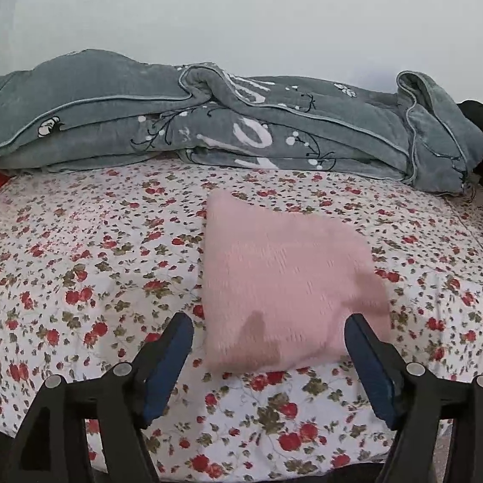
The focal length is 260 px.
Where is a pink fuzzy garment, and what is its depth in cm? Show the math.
Pixel: (281, 277)
Endpoints: (202, 282), (382, 278)
Apparent size = sqrt((382 - 202)^2 + (282 - 278)^2) = 180 px
Actual size ≈ 19.3 cm
Depth = focal length * actual size / apparent size = 260 * 19.3 / 180 = 27.9 cm
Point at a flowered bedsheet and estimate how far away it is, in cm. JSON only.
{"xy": [60, 260], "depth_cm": 29.7}
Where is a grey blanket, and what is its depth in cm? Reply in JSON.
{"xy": [187, 124], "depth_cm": 51.5}
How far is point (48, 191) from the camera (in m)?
0.442
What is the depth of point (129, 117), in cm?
47.9
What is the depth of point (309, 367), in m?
0.249
